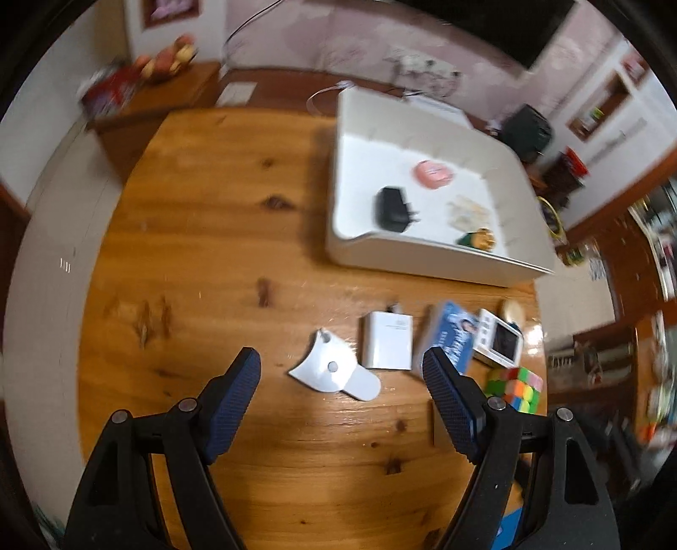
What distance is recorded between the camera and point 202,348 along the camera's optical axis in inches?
8.60

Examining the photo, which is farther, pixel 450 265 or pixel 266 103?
pixel 266 103

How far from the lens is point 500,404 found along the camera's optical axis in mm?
69

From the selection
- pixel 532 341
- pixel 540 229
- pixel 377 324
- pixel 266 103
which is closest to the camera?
pixel 377 324

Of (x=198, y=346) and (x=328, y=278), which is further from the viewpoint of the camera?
(x=328, y=278)

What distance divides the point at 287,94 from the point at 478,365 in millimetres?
1047

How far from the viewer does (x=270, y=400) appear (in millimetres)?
218

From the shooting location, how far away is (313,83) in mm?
855

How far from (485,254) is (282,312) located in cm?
20.8

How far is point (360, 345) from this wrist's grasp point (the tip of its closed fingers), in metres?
0.129

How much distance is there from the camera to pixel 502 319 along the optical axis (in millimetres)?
297

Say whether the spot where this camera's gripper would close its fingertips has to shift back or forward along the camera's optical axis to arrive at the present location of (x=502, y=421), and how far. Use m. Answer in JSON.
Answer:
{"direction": "back", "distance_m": 0.070}

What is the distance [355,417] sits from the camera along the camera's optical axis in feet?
0.752

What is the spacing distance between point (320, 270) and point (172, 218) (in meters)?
0.189

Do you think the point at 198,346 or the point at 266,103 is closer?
the point at 198,346

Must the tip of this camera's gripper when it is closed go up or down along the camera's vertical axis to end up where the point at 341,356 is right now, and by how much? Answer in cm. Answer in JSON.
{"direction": "down", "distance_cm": 3.1}

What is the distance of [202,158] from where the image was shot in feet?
0.947

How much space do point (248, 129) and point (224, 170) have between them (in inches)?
3.60

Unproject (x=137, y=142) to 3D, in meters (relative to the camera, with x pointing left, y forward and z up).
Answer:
(0.740, 0.628, 0.515)

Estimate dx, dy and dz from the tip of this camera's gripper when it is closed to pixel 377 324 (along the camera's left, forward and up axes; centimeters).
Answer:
(-3.6, 10.8, -0.4)

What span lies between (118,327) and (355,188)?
33.0 centimetres

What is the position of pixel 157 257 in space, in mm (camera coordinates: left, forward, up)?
(201, 234, 28)

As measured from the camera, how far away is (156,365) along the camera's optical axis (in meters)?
0.200

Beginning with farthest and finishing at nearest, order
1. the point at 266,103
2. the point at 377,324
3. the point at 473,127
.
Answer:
the point at 473,127, the point at 266,103, the point at 377,324

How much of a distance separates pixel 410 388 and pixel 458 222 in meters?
0.236

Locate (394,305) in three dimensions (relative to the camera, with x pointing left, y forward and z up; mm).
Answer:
(-60, 274, -24)

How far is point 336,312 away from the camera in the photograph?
0.261 meters
